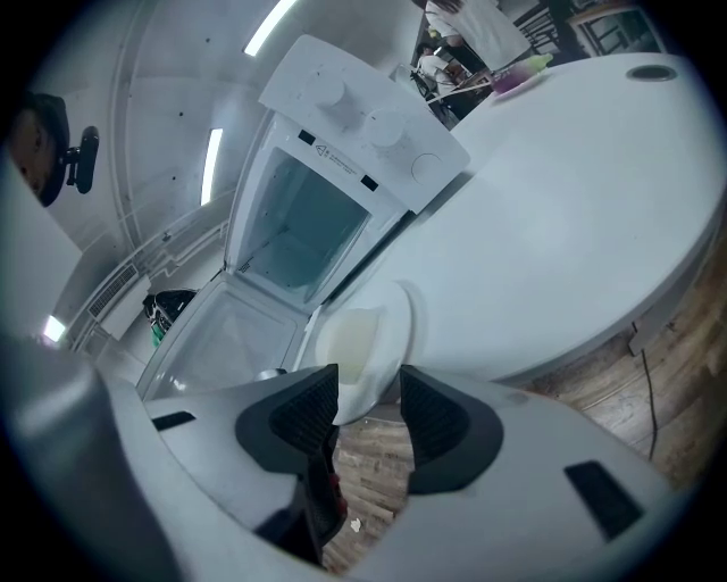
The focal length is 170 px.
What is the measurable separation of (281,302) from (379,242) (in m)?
0.27

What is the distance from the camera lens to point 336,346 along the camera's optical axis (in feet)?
0.46

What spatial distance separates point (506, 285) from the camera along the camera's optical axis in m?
0.09

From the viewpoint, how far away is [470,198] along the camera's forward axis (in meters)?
0.16

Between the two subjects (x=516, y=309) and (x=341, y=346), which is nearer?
(x=516, y=309)

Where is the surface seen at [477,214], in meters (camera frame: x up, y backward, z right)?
(0.064, -0.140, 0.109)

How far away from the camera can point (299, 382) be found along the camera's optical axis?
0.08 m

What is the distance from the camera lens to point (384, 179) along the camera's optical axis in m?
0.18

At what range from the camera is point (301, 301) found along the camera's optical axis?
40.2 centimetres

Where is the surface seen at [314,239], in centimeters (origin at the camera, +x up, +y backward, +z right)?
(14.3, -55.5, -16.6)

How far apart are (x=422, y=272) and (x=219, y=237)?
4.04 metres

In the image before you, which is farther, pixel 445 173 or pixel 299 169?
pixel 299 169

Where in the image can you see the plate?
(385, 331)

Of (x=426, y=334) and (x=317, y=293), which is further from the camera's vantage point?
(x=317, y=293)

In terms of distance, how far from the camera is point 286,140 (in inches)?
7.00

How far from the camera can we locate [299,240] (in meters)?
0.55

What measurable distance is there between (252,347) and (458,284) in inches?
14.04

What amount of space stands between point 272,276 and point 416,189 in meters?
0.38
